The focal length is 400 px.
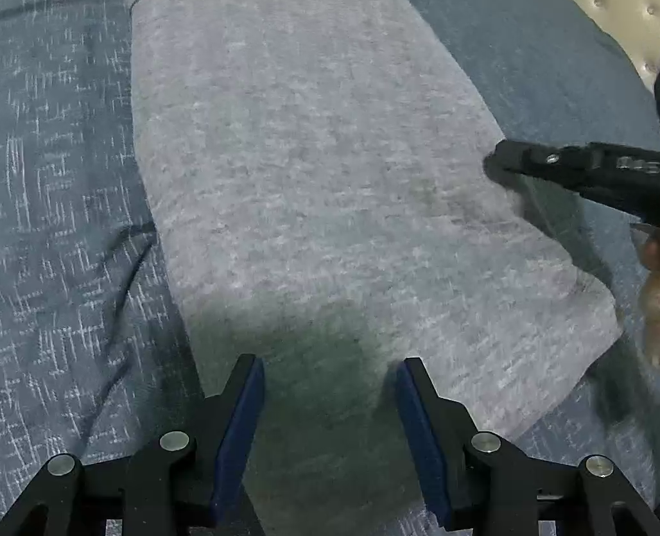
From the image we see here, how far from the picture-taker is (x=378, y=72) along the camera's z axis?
0.687ft

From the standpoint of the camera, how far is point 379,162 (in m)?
0.193

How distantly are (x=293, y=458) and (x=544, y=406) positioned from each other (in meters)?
0.110

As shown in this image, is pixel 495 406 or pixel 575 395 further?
pixel 575 395

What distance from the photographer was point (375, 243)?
164 mm

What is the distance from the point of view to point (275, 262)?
0.143 metres

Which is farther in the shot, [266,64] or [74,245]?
[266,64]

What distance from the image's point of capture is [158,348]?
160 millimetres

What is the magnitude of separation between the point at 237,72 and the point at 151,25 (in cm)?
6.1

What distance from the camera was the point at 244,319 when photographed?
133 millimetres

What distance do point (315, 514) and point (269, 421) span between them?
1.50 inches

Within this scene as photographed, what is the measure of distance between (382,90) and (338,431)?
0.587ft

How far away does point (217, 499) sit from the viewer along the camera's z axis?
0.203 ft

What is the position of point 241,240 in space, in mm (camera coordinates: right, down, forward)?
(-33, -10, 145)

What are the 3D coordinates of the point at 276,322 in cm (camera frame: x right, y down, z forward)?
(-1.8, 1.9, 13.3)

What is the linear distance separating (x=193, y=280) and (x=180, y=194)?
0.122 ft

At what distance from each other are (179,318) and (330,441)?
0.088 metres

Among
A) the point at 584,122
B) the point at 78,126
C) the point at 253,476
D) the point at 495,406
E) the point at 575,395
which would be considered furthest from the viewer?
the point at 584,122

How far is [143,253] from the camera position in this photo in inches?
6.64

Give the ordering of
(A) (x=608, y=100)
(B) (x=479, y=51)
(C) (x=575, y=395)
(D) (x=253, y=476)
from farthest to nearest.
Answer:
(A) (x=608, y=100), (B) (x=479, y=51), (C) (x=575, y=395), (D) (x=253, y=476)

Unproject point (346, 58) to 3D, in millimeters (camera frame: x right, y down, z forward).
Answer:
(9, -119, 202)

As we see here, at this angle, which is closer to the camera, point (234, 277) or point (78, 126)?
point (234, 277)

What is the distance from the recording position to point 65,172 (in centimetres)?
15.7
